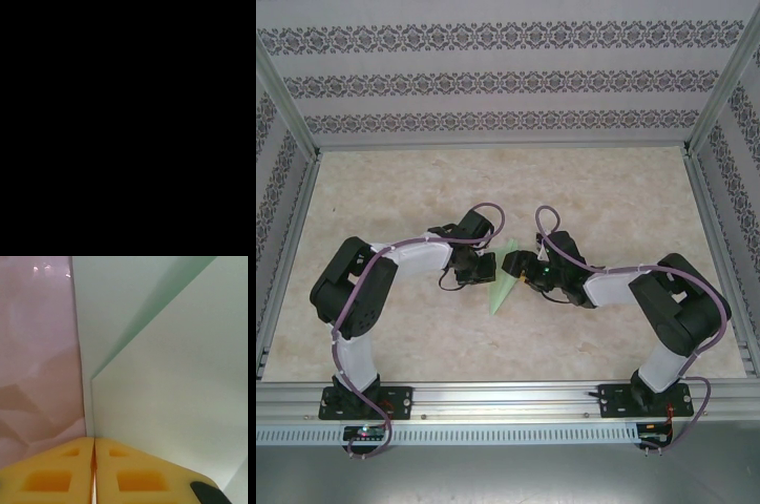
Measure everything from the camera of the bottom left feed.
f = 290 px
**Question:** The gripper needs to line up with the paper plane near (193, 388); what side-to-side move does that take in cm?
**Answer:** 3.4 right

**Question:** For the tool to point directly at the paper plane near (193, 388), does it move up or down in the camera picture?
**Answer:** up

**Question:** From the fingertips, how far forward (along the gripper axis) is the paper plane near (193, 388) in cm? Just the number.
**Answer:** 1.5

